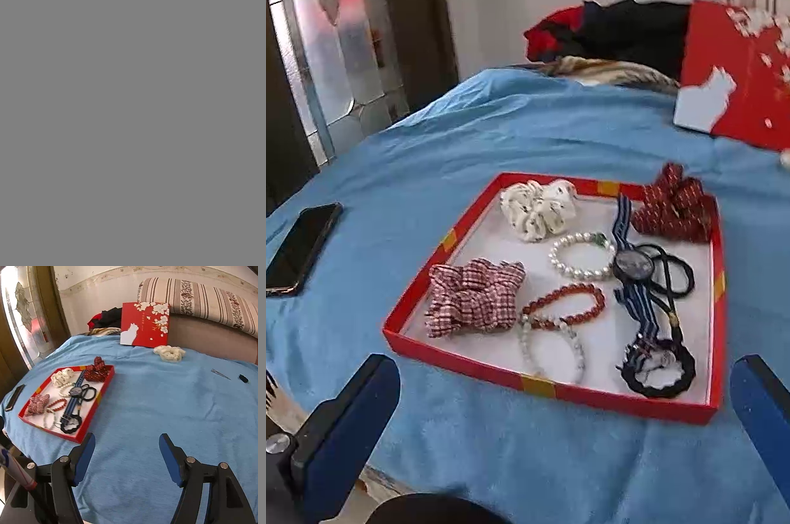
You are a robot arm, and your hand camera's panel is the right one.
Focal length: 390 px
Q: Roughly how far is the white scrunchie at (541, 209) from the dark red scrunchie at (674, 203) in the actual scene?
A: About 13.9 centimetres.
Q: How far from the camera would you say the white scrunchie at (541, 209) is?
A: About 39.1 centimetres.
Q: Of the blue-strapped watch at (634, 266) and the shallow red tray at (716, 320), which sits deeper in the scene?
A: The blue-strapped watch.
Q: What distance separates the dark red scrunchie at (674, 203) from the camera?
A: About 38.2 centimetres.
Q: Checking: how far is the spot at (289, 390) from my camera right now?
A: About 31.8 centimetres.
